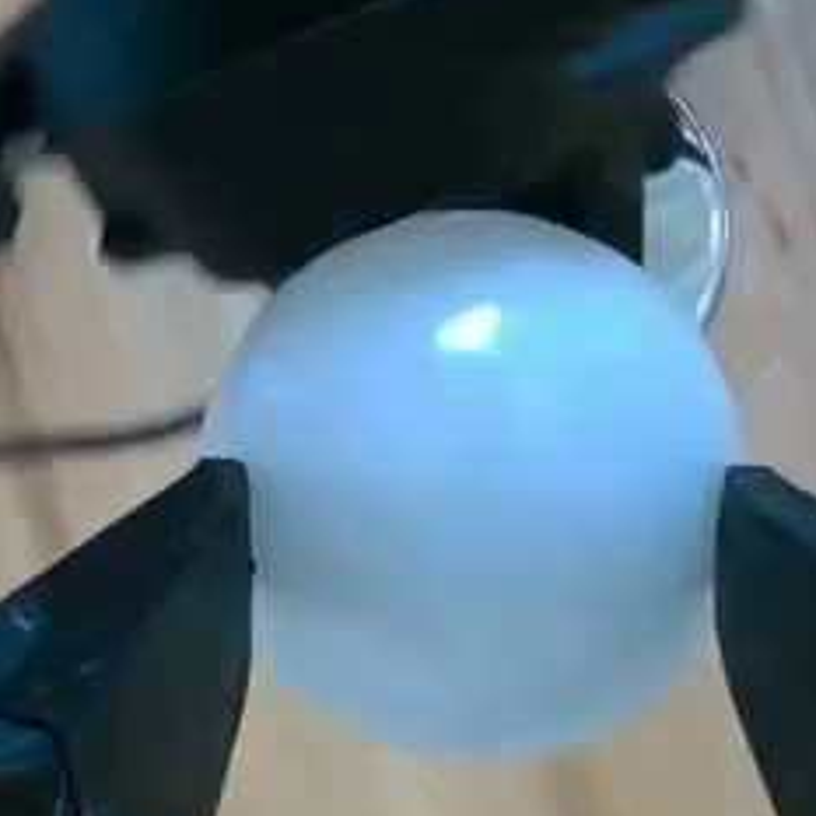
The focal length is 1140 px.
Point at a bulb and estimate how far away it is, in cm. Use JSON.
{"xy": [467, 411], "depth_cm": 10.3}
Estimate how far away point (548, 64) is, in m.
0.106
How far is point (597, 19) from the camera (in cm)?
10.3
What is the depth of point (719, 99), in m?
0.246
